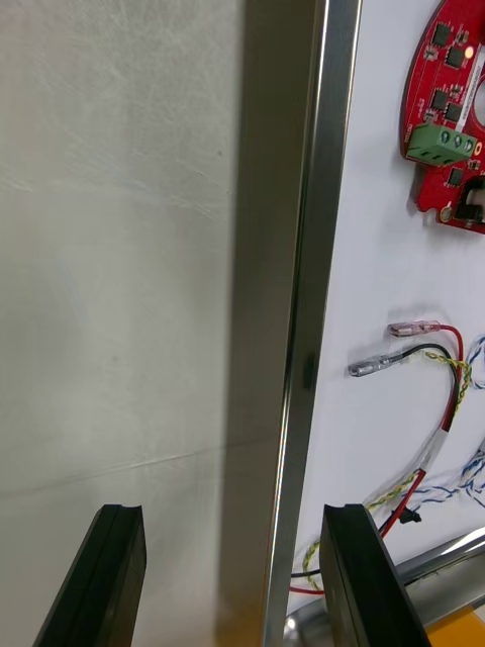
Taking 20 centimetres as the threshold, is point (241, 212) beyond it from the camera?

no

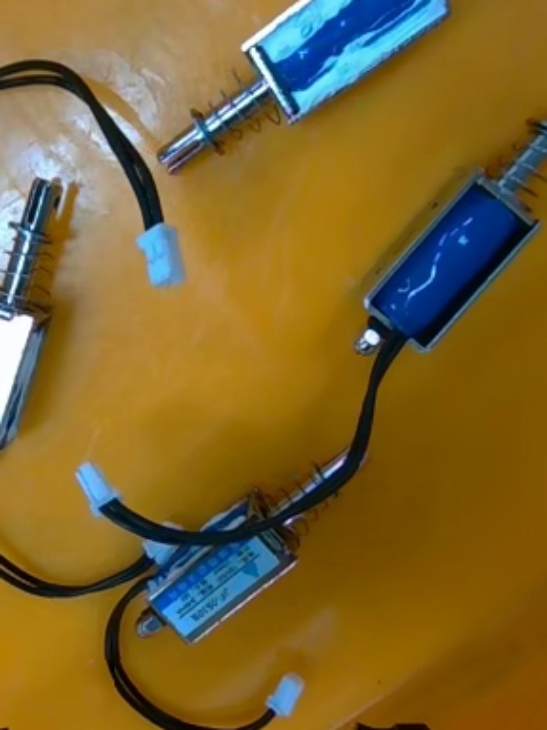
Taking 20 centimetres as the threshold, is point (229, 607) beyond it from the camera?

no

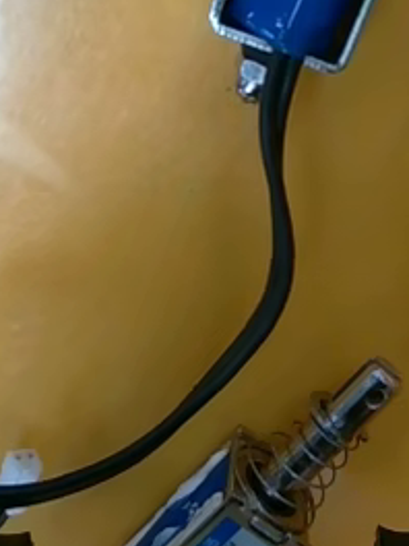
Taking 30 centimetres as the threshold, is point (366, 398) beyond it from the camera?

no

